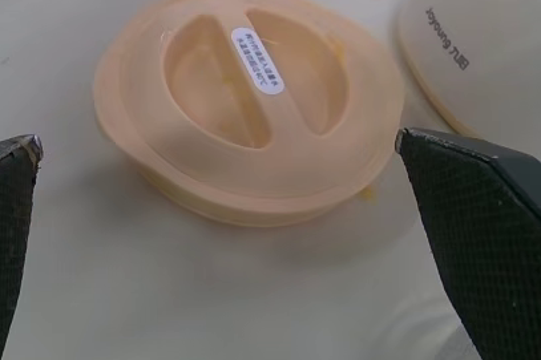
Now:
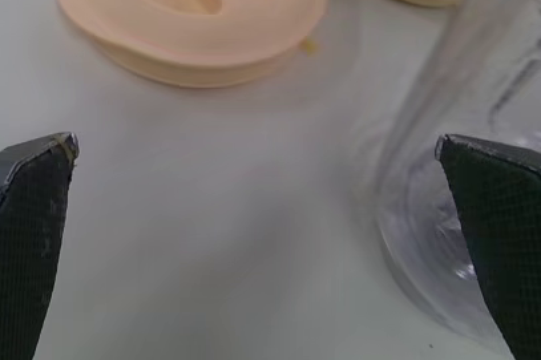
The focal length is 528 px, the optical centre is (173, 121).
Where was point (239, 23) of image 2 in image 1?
[286, 160]
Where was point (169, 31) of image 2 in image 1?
[204, 157]
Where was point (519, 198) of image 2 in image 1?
on the gripper
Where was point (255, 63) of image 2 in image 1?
[296, 211]
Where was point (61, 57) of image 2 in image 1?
[85, 162]
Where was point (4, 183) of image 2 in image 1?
on the gripper
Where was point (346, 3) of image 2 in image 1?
hidden
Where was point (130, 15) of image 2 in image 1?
[166, 131]
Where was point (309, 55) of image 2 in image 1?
[362, 204]
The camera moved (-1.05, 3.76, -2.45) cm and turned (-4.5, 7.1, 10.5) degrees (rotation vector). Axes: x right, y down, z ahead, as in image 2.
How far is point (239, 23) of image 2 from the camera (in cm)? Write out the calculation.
In image 1: (286, 160)
Lens distortion: small
Without the rotation = (286, 160) rotated by (4.5, -7.1, -10.5) degrees = (221, 103)
Parallax in y = 103 − 23 = 80 px
Pixels from centre = 103 − 121 = -18 px
Depth = (focal length × move down − pixels from centre × move ahead) ÷ parallax = (528 × 3.76 − (-18) × (-2.45)) ÷ 80 = (1985.28 − 44.1) ÷ 80 = 1941.18 ÷ 80 = 24.3 cm
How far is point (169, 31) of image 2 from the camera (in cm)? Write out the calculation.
In image 1: (204, 157)
Lens distortion: small
Without the rotation = (204, 157) rotated by (4.5, -7.1, -10.5) degrees = (141, 115)
Parallax in y = 115 − 31 = 84 px
Pixels from centre = 115 − 121 = -6 px
Depth = (focal length × move down − pixels from centre × move ahead) ÷ parallax = (528 × 3.76 − (-6) × (-2.45)) ÷ 84 = (1985.28 − 14.7) ÷ 84 = 1970.58 ÷ 84 = 23.5 cm
